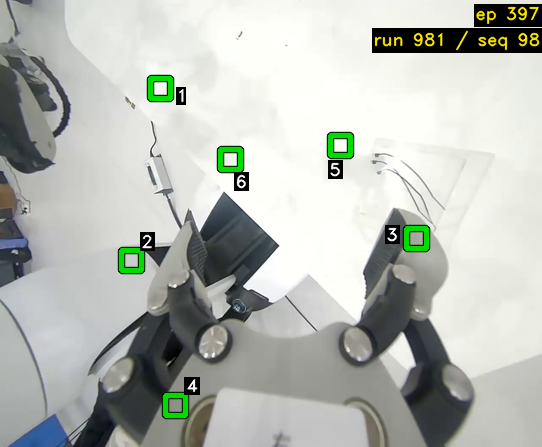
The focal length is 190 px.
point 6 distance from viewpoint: 319 mm
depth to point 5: 242 mm
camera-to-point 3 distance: 79 mm
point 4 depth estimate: 49 mm
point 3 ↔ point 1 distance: 463 mm
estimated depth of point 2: 419 mm
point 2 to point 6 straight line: 336 mm
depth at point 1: 351 mm
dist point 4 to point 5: 254 mm
